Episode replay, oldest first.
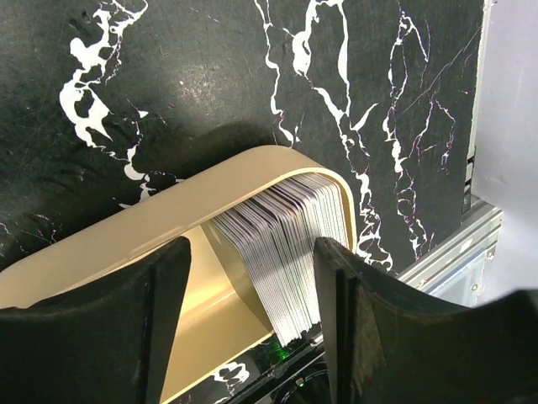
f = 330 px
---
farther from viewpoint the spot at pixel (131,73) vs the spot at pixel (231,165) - the spot at pixel (231,165)
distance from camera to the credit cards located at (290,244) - 14.4cm
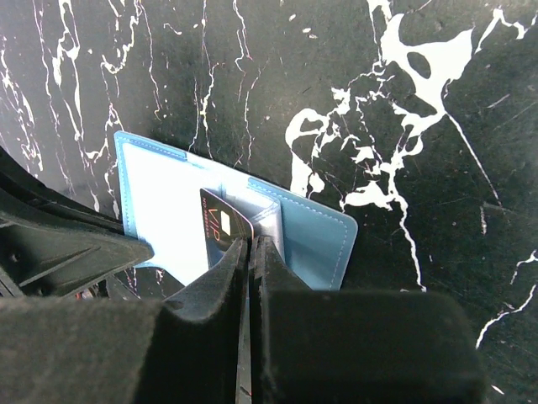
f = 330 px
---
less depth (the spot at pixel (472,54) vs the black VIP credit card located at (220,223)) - the spot at pixel (472,54)
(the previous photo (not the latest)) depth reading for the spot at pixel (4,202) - 13.6cm
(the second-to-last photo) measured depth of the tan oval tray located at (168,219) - 13.9cm
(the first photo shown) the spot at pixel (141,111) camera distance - 14.6cm
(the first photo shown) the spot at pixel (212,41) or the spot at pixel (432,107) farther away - the spot at pixel (432,107)
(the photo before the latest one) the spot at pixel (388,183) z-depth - 25.4cm
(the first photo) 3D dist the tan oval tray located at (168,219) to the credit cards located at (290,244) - 5.3cm
